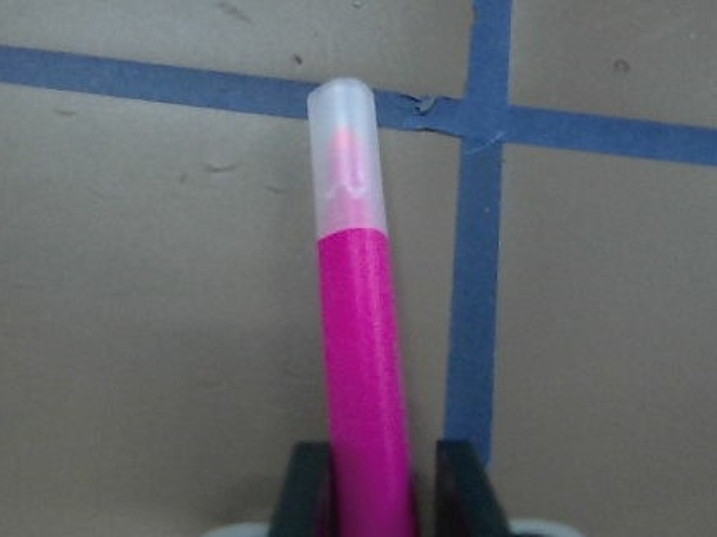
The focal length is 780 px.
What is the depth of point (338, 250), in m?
0.16
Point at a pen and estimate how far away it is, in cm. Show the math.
Pixel: (360, 368)
Edges: (322, 353), (397, 347)
Apparent span = sqrt((397 - 322)^2 + (353 - 347)^2) = 75 px
Real span: about 1.5 cm
Depth = focal length * real span / apparent span = 780 * 1.5 / 75 = 15.6 cm
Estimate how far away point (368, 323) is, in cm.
15.3
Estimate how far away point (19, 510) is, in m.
0.15
